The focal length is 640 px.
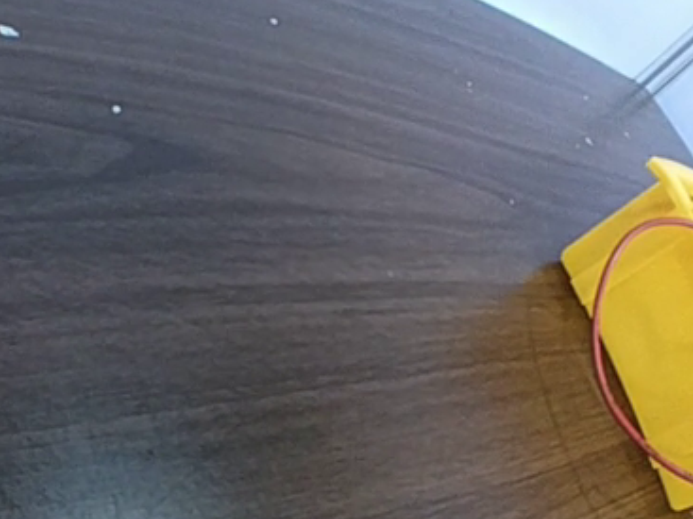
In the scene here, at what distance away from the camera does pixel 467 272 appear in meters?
0.271

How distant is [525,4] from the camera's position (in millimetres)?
588

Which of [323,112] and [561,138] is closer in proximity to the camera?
[323,112]

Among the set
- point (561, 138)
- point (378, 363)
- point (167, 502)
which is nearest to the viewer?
point (167, 502)

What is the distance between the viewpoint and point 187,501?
0.486ft

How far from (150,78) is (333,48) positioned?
0.121 meters

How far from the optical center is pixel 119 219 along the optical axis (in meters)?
0.186

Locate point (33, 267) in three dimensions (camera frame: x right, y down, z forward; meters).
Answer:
(-0.086, 0.001, 0.160)

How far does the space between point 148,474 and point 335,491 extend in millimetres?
56

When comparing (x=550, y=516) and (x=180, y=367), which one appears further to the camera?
(x=550, y=516)

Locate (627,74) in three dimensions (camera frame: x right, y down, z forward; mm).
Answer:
(366, -245, 754)

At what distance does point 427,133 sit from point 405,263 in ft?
0.331

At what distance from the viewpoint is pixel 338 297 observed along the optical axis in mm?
220

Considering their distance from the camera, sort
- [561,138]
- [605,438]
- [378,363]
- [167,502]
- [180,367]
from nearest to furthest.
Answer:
1. [167,502]
2. [180,367]
3. [378,363]
4. [605,438]
5. [561,138]

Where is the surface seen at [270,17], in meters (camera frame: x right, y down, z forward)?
(-0.037, -0.123, 0.306)

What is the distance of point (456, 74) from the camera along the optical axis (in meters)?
0.390

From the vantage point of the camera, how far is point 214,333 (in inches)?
7.17

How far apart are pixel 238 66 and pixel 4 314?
0.158 meters

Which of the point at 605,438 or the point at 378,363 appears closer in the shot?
the point at 378,363

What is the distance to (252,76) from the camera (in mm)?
266

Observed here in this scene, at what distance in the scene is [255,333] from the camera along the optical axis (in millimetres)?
190

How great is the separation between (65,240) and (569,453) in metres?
0.208

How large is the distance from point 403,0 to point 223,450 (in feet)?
1.158
